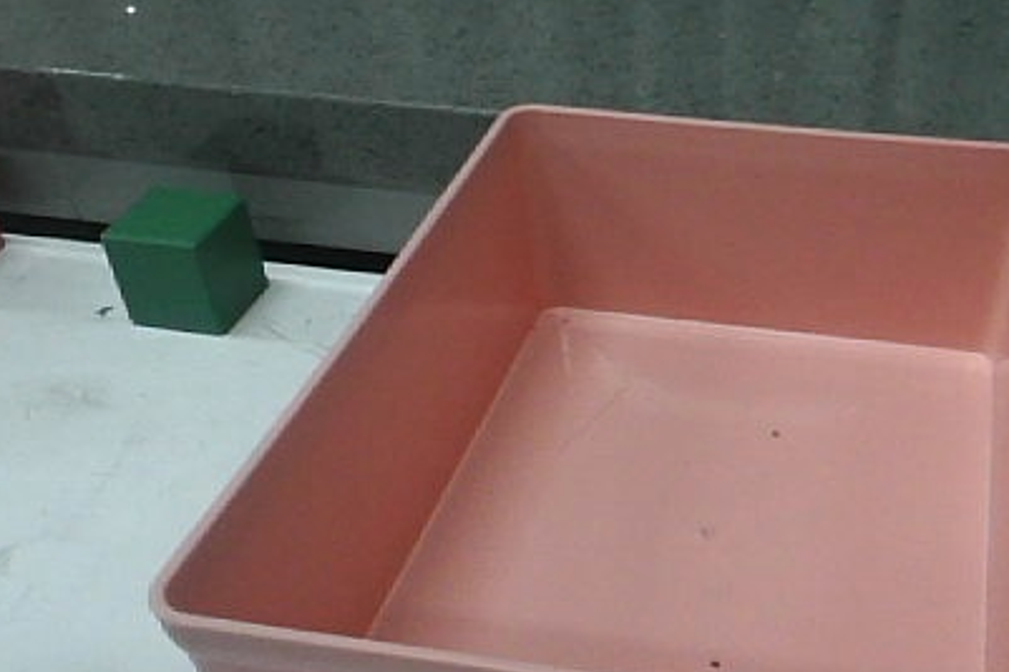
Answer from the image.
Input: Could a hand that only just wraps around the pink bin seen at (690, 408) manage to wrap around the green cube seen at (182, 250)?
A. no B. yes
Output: B
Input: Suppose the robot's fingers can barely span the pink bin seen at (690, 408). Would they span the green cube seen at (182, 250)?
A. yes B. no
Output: A
